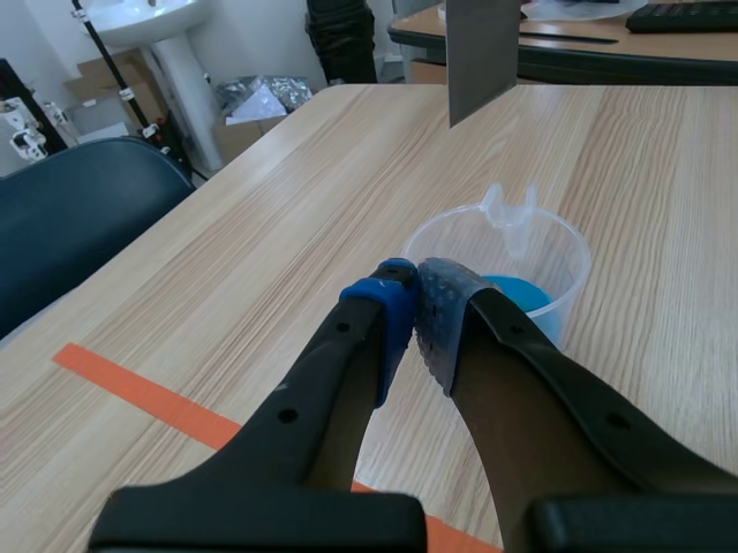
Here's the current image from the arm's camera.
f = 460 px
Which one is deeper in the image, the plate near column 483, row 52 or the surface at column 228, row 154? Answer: surface at column 228, row 154
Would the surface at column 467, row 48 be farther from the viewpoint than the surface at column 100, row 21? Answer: No
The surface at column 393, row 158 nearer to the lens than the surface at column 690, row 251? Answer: No
